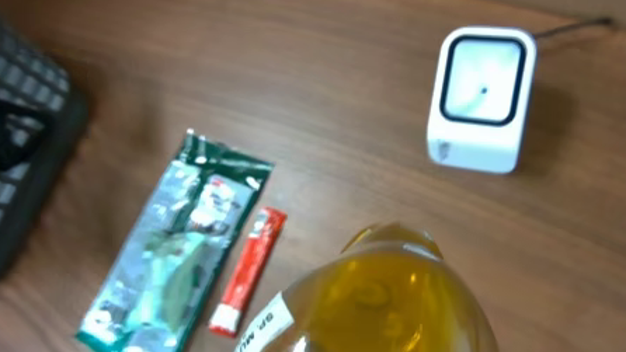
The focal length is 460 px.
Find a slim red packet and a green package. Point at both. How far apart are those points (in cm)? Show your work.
Slim red packet: pixel (272, 218), depth ≈ 53.6 cm
Green package: pixel (145, 310), depth ≈ 49.5 cm
Gap in the image plane ≈ 16.7 cm
Depth gap = 53.6 - 49.5 = 4.1 cm
Total distance = √(gap in the image plane² + depth gap²) = √(16.7² + 4.1²) = 17.2 cm
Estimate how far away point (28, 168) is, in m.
0.622
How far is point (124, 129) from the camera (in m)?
0.650
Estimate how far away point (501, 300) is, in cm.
44.3
